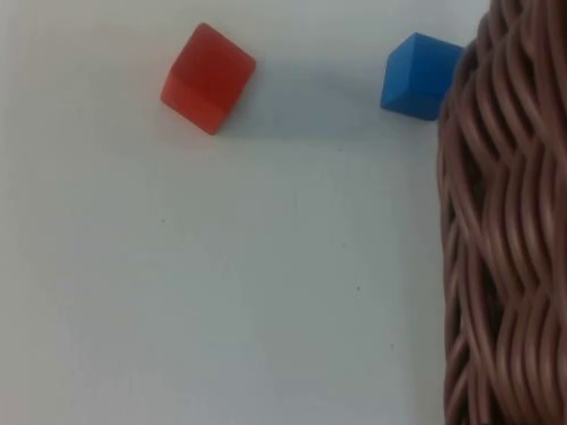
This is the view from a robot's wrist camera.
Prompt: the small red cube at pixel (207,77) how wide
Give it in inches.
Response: The small red cube at pixel (207,77): about 1.2 inches.

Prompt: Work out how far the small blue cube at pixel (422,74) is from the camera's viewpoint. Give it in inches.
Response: I'd estimate 12.9 inches.

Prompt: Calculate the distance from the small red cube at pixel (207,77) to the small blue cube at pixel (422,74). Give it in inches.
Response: 4.1 inches

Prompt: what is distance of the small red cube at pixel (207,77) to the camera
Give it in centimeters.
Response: Somewhere near 29.2 centimeters.

